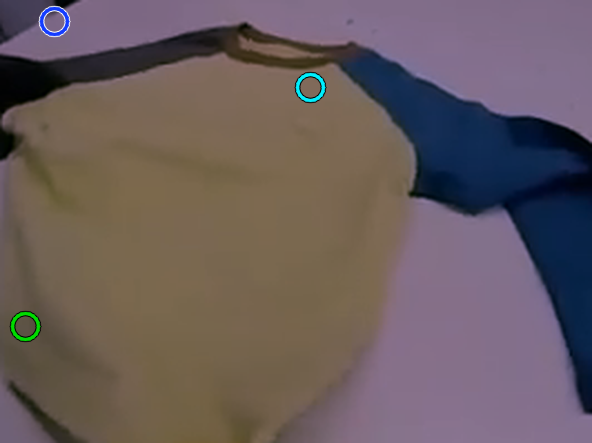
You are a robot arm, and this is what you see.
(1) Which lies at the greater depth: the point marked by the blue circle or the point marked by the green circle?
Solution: the point marked by the blue circle
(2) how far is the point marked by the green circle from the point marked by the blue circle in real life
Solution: 60.4 cm
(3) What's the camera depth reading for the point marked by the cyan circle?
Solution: 39.2 cm
